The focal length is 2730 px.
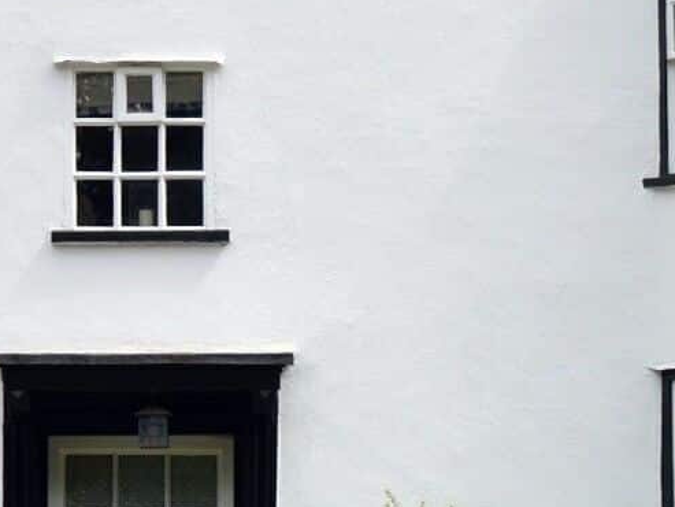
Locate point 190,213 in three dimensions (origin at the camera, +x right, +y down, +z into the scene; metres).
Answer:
(-1.02, -0.28, 18.93)

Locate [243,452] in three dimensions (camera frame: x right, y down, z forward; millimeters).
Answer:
(-655, 1382, 18926)

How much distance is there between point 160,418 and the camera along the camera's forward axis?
18.5 m

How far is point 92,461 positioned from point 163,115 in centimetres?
248

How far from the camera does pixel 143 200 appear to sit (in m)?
18.9

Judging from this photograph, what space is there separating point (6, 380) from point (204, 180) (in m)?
1.95

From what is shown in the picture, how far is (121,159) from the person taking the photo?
1891 cm

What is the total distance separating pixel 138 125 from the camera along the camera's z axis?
18913mm

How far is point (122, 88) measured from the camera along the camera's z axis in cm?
1891

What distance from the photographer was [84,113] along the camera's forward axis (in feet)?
62.2

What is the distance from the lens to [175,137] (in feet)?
62.3

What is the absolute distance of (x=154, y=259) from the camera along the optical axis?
738 inches

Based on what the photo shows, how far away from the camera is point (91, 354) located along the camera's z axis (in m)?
18.5

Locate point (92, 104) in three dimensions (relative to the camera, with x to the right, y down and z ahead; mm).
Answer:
(-1703, -1032, 18971)
